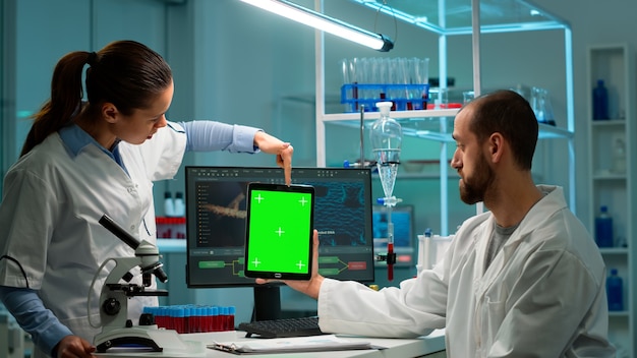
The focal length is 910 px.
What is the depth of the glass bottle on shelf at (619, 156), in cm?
636.7
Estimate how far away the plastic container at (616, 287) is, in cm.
621.5
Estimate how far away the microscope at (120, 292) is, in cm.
213.9
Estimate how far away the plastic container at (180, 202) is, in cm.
580.9
